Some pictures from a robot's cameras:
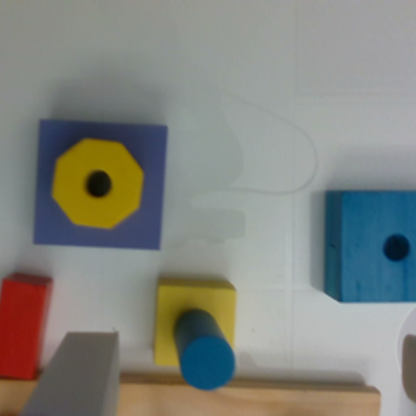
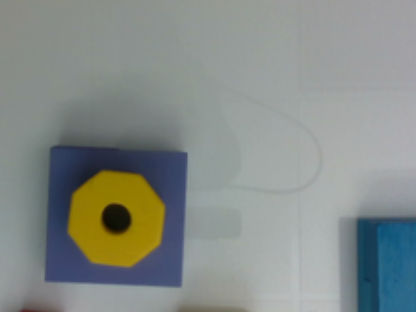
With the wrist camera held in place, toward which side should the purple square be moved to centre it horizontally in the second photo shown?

Right

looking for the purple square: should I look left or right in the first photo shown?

Left

